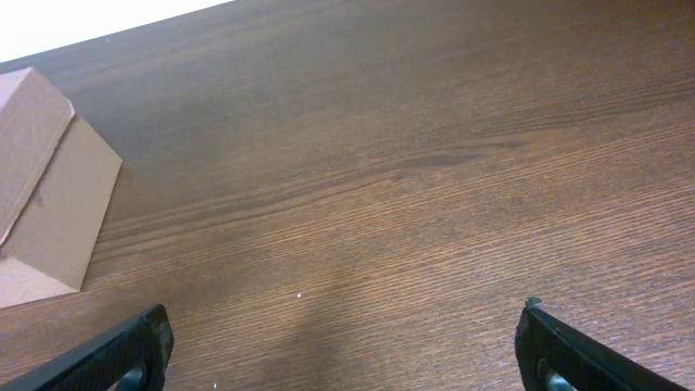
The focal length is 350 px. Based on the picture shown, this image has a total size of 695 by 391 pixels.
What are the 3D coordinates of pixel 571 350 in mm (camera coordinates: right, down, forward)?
(47, 32, 72)

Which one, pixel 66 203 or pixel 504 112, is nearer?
pixel 66 203

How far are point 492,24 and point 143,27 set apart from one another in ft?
1.61

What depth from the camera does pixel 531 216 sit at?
233 mm

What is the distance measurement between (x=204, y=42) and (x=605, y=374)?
0.52 metres

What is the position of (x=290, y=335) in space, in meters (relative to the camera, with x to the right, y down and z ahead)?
(-0.032, 0.084, 0.210)

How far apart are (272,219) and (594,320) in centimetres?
21.0

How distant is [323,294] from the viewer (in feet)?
0.73

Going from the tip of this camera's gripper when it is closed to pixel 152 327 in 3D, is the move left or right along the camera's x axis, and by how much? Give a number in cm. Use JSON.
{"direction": "left", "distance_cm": 4.7}

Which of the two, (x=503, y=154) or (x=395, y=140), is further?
(x=395, y=140)

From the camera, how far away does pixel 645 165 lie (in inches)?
9.58

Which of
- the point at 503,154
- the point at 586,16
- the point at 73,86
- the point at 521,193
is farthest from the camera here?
the point at 73,86

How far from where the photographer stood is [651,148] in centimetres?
25.2

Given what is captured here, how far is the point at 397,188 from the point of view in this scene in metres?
0.26

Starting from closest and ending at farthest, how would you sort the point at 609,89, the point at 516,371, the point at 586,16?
the point at 516,371 → the point at 609,89 → the point at 586,16

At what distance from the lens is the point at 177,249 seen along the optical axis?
261 millimetres

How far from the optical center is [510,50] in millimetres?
348

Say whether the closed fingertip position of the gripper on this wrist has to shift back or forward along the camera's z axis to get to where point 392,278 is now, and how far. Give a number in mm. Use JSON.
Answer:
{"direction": "forward", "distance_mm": 127}

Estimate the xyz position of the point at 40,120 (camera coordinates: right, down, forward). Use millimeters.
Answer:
(-216, -53, 248)

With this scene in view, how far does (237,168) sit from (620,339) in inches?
11.16

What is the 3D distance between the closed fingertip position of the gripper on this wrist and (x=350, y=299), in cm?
12.6

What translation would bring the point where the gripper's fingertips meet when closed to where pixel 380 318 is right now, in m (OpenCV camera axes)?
(0.022, 0.039, 0.113)

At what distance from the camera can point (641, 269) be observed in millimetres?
202

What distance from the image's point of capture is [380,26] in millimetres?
416

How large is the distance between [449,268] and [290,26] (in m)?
0.38

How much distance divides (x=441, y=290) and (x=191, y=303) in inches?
6.35

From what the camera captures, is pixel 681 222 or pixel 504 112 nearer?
pixel 681 222
